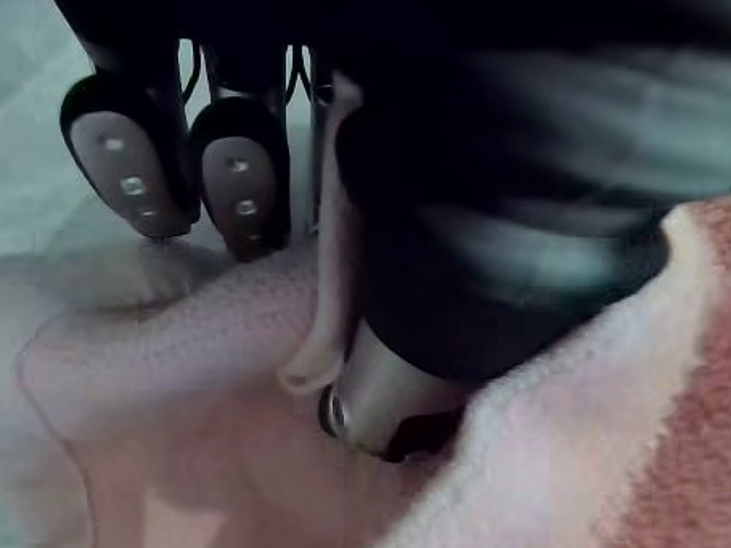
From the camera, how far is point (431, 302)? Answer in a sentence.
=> From the viewpoint of this photo, point (431, 302) is 75mm away.
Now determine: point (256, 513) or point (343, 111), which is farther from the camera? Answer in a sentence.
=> Of point (256, 513) and point (343, 111), the one with the larger depth is point (256, 513).
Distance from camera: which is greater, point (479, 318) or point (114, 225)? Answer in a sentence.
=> Checking point (479, 318) against point (114, 225), the farther from the camera turns out to be point (114, 225).
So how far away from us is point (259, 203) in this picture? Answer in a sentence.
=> Looking through the camera, point (259, 203) is about 103mm away.
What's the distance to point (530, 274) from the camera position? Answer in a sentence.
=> The distance from the camera to point (530, 274) is 68mm.
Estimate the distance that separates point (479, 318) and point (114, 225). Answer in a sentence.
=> Taking depth into account, point (479, 318) and point (114, 225) are 131mm apart.
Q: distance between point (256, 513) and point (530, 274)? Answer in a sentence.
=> The actual distance between point (256, 513) and point (530, 274) is close to 100mm.
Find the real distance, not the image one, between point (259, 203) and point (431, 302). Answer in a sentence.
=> Between point (259, 203) and point (431, 302), the distance is 48mm.
